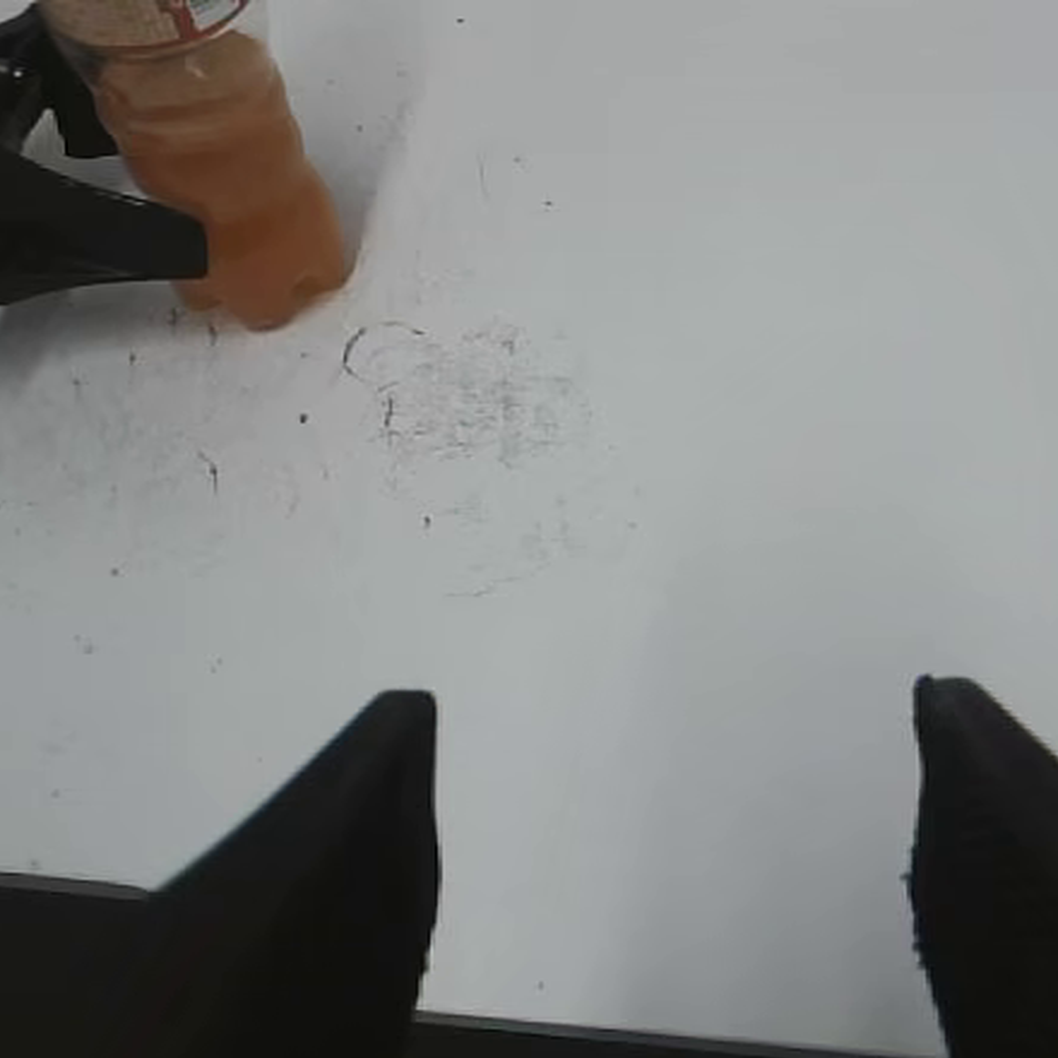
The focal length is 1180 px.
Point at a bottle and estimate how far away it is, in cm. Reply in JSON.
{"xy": [220, 167], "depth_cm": 35.3}
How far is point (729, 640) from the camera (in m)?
0.36
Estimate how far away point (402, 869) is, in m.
0.10
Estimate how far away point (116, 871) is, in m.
0.32
